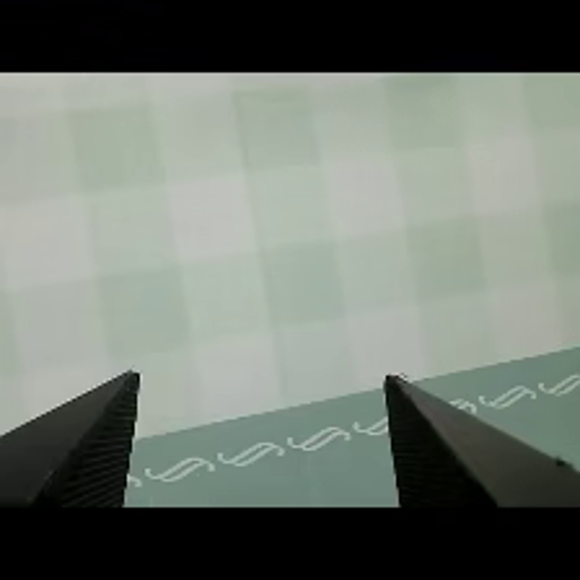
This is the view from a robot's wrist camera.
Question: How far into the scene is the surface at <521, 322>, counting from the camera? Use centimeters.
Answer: ~33.2 centimeters

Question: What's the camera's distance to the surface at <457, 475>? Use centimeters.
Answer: ~8.5 centimeters

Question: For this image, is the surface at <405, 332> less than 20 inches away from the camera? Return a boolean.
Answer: true

